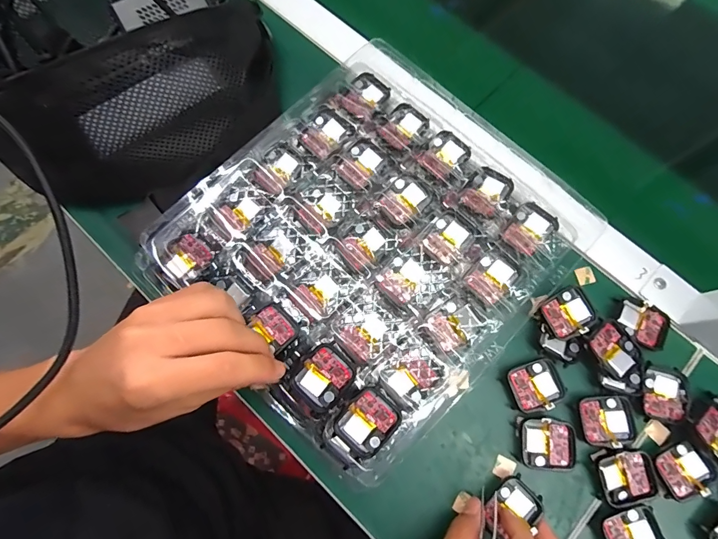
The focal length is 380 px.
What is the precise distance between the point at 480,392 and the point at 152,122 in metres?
0.36

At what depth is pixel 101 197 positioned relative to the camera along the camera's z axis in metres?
0.35

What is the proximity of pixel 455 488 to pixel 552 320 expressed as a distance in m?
0.16

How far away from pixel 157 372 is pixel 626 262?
0.39m

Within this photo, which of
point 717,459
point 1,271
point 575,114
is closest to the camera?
point 717,459

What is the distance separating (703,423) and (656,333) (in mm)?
73

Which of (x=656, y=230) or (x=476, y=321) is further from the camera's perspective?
(x=656, y=230)

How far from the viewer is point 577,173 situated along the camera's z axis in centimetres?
48.8

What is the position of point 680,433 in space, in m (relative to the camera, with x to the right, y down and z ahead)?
(0.255, 0.130, 0.299)

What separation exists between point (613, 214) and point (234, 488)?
576mm

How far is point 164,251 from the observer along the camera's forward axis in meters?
0.32

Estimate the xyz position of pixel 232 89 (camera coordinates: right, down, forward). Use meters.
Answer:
(-0.113, -0.160, 0.336)

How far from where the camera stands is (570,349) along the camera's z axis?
1.035 ft

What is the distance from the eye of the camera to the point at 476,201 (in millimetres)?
332

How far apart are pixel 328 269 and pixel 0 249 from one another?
1.23 meters

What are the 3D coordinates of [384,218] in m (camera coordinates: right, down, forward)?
(0.022, -0.044, 0.328)

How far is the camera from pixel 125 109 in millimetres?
304

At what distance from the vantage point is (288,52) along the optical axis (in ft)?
1.27

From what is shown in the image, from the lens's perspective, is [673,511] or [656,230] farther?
[656,230]

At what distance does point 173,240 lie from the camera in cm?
31.5

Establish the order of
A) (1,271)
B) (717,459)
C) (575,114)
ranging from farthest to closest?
1. (1,271)
2. (575,114)
3. (717,459)

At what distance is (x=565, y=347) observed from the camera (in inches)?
12.43

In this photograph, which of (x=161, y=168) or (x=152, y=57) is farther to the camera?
(x=161, y=168)
